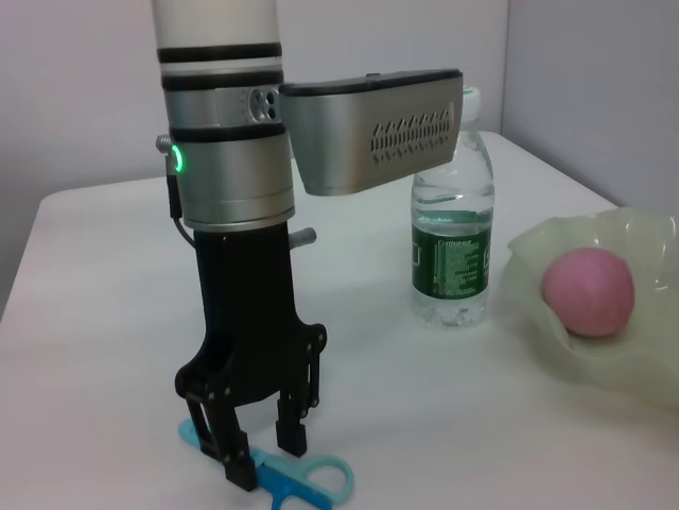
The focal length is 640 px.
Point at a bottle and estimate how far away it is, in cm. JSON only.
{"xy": [453, 193], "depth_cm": 45.6}
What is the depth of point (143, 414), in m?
0.44
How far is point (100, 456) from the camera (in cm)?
40.7
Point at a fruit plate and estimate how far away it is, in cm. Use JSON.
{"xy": [634, 361], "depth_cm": 39.3}
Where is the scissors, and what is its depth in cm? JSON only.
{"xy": [281, 477], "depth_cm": 38.1}
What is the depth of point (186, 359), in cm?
49.1
